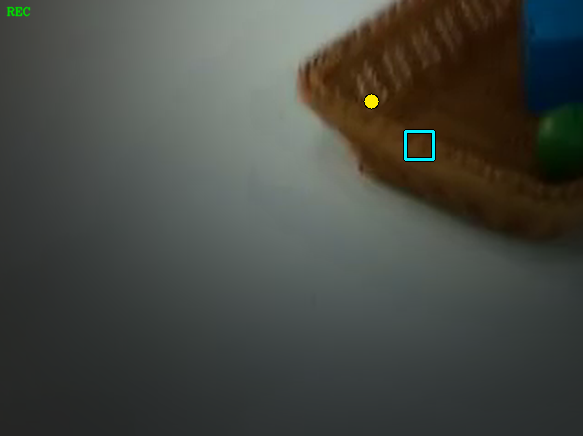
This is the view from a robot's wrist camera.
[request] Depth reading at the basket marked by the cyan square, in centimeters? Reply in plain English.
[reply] The depth at the basket marked by the cyan square is 56.3 centimeters.
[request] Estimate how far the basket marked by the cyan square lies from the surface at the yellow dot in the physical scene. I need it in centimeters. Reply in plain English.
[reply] The surface at the yellow dot and the basket marked by the cyan square sit about 9.6 centimeters from each other.
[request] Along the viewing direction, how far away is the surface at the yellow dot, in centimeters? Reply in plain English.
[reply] The surface at the yellow dot sits 65.3 centimeters from the camera.
